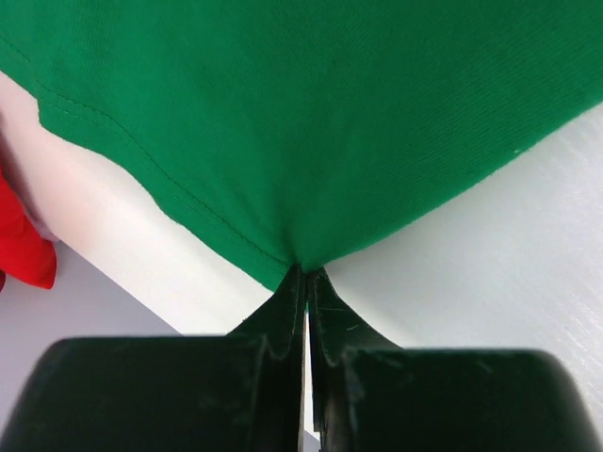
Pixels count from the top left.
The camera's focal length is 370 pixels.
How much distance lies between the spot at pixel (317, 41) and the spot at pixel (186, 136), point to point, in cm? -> 6.4 cm
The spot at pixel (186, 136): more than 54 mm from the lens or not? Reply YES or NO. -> YES
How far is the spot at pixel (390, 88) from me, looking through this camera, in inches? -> 3.3 in
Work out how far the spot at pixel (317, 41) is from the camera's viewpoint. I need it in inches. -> 3.3 in
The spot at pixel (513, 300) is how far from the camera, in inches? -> 4.3 in
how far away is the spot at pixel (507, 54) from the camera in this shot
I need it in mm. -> 69 mm
